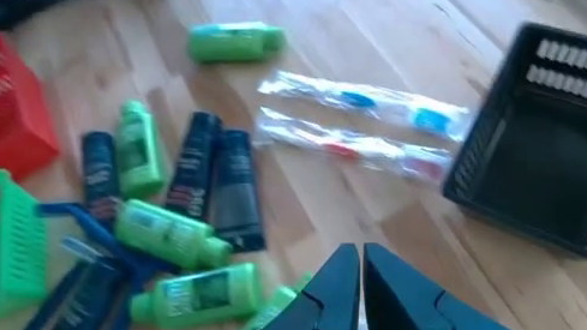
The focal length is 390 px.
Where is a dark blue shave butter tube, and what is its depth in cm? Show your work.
Position in the image: (237, 225)
Edges: (223, 130), (242, 251)
Size in pixels = sqrt((242 - 223)^2 + (251 - 130)^2) = 122 px
Actual size: about 10.5 cm
Depth = focal length * actual size / size in pixels = 390 * 10.5 / 122 = 33.6 cm
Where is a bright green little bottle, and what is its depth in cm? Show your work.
Position in the image: (137, 141)
Edges: (117, 151), (159, 146)
Size in pixels = sqrt((159 - 117)^2 + (151 - 146)^2) = 42 px
Actual size: about 3.7 cm
Depth = focal length * actual size / size in pixels = 390 * 3.7 / 42 = 34.4 cm
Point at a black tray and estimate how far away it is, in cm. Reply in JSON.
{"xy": [558, 167], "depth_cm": 29.5}
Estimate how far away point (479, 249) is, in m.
0.28
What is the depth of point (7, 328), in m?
0.33
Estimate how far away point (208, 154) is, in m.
0.34
